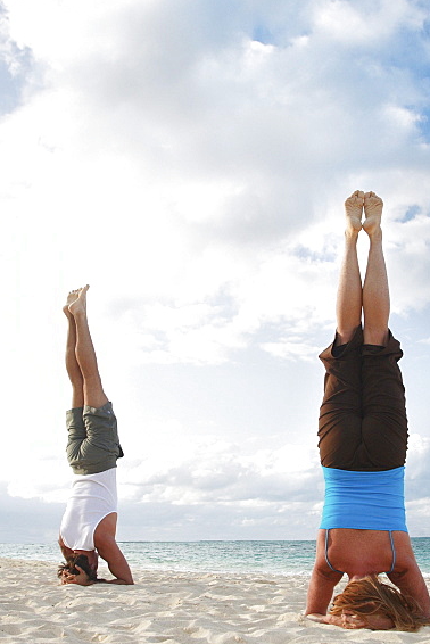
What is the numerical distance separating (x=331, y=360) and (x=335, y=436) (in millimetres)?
481

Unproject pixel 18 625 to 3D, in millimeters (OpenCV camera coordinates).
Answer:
(-1152, 1796, 3487)

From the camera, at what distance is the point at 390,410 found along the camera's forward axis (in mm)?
3586

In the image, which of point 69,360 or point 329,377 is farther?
point 69,360

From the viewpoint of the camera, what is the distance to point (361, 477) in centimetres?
359

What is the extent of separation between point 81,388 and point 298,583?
413 centimetres

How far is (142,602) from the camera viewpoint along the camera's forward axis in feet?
14.7

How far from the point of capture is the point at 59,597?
15.5 ft

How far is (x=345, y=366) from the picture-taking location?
147 inches

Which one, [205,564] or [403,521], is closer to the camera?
[403,521]

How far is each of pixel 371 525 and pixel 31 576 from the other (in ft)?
19.8

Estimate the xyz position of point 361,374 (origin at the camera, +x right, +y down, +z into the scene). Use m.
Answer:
(0.92, 0.35, 3.75)

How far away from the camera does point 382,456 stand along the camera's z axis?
3.57 metres

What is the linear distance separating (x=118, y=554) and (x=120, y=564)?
0.43ft

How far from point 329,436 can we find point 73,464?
3318mm

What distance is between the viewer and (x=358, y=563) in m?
3.49

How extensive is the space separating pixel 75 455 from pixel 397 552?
3.70m

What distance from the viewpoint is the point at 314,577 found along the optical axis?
3.72 m

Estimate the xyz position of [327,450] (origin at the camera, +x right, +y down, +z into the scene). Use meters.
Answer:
(0.71, 0.82, 3.71)

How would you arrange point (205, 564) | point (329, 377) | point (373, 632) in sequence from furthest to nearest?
point (205, 564) > point (329, 377) > point (373, 632)

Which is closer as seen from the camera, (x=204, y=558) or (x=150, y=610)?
(x=150, y=610)

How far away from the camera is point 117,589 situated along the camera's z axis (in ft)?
17.4

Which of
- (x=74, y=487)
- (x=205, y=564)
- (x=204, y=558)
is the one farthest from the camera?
(x=204, y=558)
